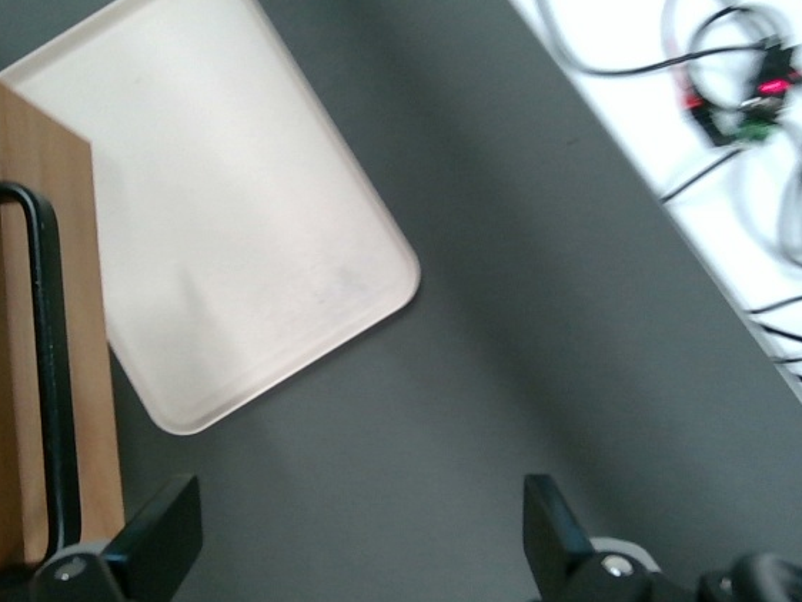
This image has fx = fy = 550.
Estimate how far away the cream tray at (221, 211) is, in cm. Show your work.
Physical span ≈ 38.2 cm
Edges: (87, 19), (302, 367)
Span in the image = √((302 - 87)² + (367 - 19)²) = 409 px
Distance = focal length · physical span / span in the image = 550 · 38.2 / 409 = 51.4 cm
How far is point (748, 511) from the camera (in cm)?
45.2
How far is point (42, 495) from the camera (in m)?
0.24
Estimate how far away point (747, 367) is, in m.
0.46
